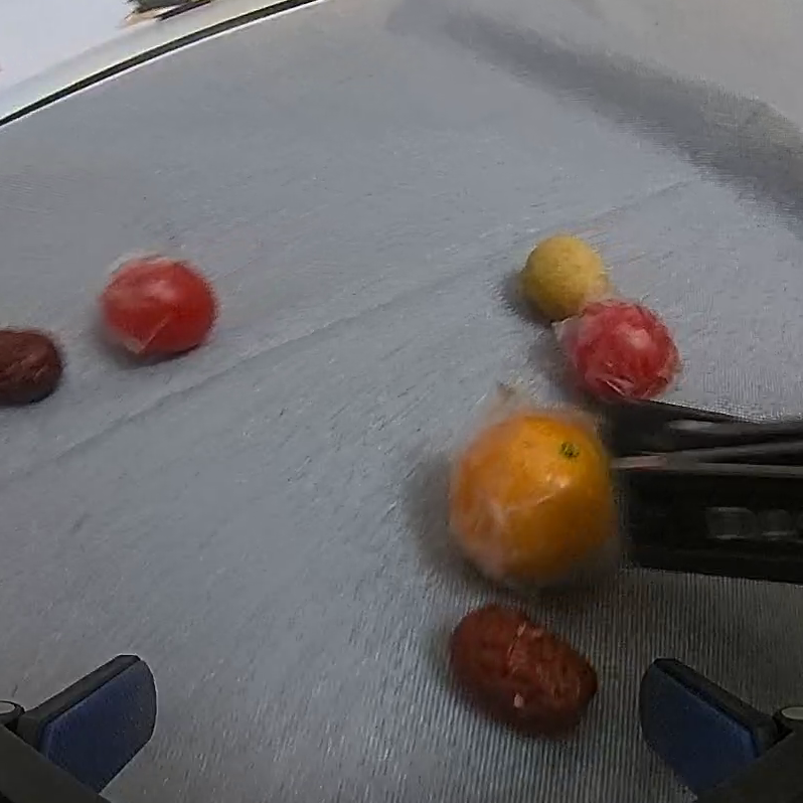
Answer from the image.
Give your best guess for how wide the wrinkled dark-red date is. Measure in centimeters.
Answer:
2 cm
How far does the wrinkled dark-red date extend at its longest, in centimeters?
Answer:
3 cm
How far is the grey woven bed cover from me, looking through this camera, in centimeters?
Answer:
25 cm
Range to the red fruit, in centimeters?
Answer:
19 cm
